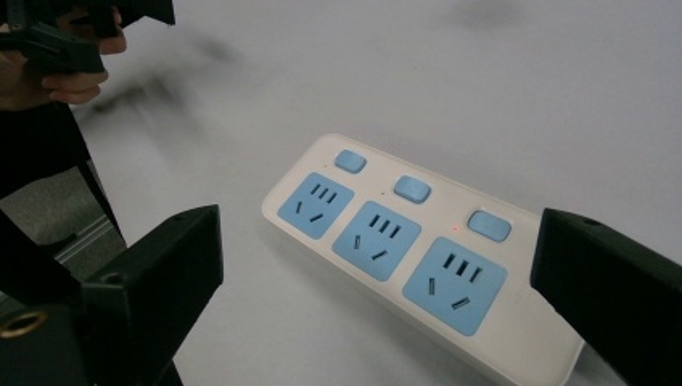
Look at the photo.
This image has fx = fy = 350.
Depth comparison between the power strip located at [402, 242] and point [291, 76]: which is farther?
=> Point [291, 76].
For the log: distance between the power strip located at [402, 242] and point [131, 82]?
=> 394 mm.
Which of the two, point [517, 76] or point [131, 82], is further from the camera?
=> Point [131, 82].
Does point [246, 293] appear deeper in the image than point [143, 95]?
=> No.
